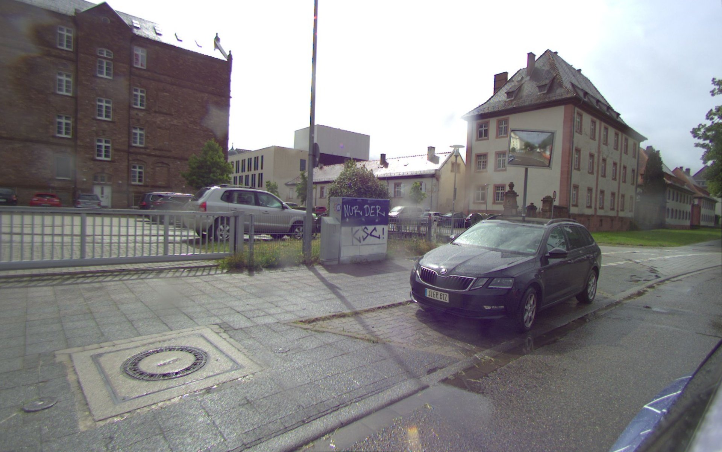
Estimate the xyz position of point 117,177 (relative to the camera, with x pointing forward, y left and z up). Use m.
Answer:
(37.13, 23.69, 4.25)

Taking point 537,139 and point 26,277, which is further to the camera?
point 537,139

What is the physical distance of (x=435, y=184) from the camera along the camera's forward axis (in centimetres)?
4494

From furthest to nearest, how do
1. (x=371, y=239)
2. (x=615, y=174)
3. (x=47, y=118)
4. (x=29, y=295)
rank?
(x=615, y=174), (x=47, y=118), (x=371, y=239), (x=29, y=295)

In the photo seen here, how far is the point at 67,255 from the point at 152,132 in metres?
36.6

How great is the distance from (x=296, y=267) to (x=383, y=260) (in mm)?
2634

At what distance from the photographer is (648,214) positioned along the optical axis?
51.7m

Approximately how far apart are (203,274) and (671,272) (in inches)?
485

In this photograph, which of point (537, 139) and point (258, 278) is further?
point (537, 139)

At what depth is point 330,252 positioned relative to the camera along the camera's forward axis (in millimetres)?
9086

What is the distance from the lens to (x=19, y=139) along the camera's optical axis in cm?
3286

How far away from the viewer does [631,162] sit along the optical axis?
45.4 meters

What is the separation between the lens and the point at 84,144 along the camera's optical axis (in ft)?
116

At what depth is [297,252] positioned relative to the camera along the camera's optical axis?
9.01 m

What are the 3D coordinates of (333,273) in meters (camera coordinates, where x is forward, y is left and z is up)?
(7.98, 0.49, -1.06)

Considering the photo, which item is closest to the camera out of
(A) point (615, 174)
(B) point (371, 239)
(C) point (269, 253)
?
(C) point (269, 253)

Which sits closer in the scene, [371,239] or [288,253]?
[288,253]

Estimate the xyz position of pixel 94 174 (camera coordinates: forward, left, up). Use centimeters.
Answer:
(3605, 2525, 440)

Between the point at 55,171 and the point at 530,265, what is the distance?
42783 mm

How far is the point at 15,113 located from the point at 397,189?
39972 millimetres

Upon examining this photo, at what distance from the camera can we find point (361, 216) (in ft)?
31.8

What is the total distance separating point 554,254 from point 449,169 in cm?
4166

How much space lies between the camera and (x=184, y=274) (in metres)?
7.15
